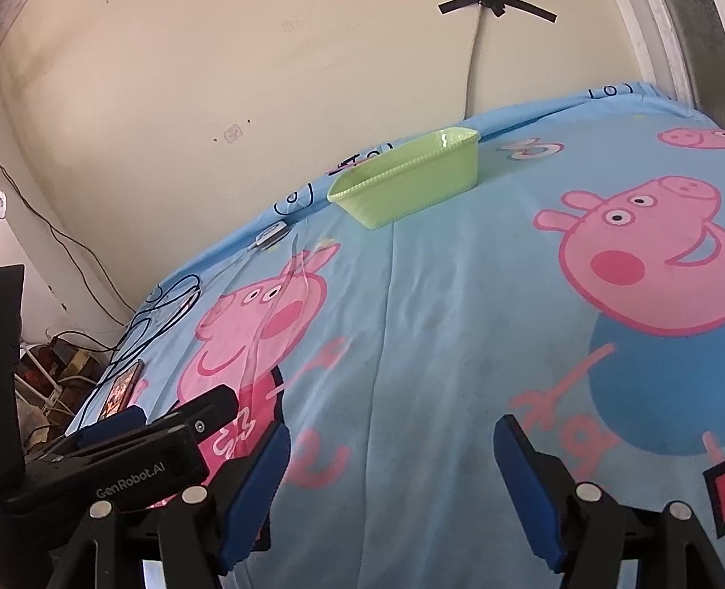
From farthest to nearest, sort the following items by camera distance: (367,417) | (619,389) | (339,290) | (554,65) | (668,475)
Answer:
(554,65) → (339,290) → (367,417) → (619,389) → (668,475)

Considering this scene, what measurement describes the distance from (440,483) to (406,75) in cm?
58.1

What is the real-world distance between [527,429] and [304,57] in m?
0.614

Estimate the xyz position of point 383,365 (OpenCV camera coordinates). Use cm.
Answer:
(1.2, 4.0, 19.2)

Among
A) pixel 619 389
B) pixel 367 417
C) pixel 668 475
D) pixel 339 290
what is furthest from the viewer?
pixel 339 290

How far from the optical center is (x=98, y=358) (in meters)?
0.697

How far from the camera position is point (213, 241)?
0.693 m

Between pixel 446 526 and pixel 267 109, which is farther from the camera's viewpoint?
pixel 267 109

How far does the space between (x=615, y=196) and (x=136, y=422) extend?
0.387 meters

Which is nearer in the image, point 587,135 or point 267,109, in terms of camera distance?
point 587,135

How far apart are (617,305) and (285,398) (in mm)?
200

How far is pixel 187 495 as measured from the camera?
6.7cm

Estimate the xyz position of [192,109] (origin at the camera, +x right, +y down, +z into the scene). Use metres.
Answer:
(-0.328, -0.364, 0.542)

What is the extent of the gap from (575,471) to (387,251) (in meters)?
0.242

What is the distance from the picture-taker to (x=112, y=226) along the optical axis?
681 millimetres

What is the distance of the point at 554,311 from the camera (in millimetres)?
159

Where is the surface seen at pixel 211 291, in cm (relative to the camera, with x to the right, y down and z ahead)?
(-24.5, -0.9, 52.9)

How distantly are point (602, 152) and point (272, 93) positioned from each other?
51.7 cm

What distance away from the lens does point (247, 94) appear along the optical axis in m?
0.529

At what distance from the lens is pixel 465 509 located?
0.350 feet

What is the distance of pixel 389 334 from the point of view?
21.1cm

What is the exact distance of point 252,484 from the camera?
0.262ft

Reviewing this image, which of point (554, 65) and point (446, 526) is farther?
point (554, 65)
